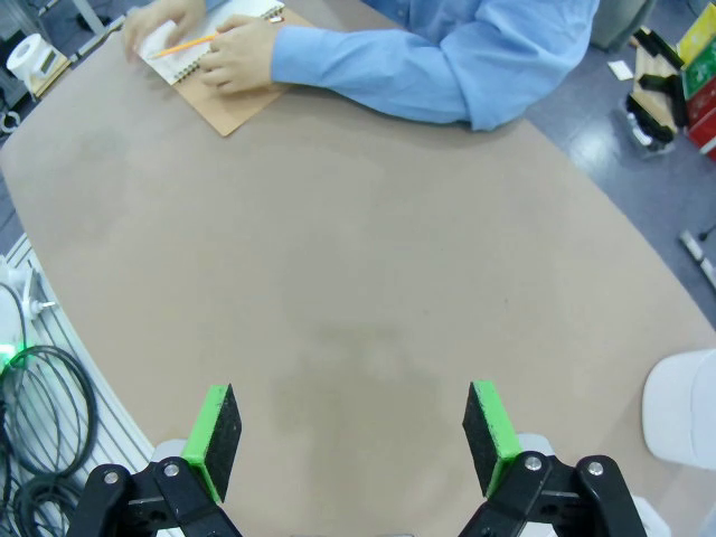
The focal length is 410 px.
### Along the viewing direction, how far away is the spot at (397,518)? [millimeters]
367 mm

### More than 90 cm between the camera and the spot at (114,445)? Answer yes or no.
no

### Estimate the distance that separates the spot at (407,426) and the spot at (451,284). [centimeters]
15.4 cm

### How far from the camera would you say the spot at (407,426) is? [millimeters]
389 mm

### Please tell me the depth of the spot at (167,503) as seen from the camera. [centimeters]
7.9 cm

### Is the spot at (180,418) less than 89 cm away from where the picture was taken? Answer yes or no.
yes

